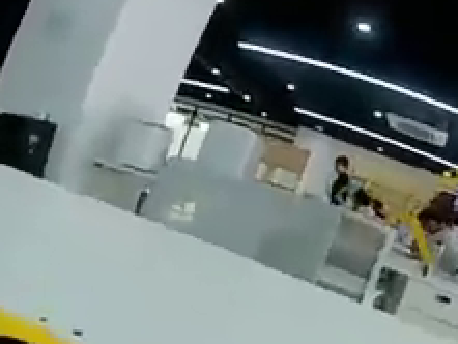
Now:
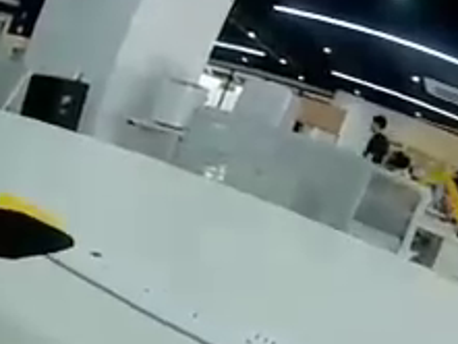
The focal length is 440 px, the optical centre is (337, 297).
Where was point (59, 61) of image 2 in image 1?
[27, 101]
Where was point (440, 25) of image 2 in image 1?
[403, 61]
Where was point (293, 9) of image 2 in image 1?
[258, 46]
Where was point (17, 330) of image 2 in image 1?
out of view
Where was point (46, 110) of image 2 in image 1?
[14, 151]
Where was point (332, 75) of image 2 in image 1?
[295, 112]
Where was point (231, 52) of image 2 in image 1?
[196, 89]
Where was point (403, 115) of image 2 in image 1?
[365, 150]
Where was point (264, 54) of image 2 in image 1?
[228, 91]
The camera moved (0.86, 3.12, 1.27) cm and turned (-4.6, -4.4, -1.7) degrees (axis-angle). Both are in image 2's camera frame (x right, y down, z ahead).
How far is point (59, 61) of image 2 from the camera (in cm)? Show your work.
Match in image 1: (27, 101)
Lens distortion: too large to triangulate
Depth ≈ 223.5 cm
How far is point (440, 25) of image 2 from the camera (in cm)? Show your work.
Match in image 1: (403, 61)
Lens distortion: too large to triangulate
Depth ≈ 401.6 cm
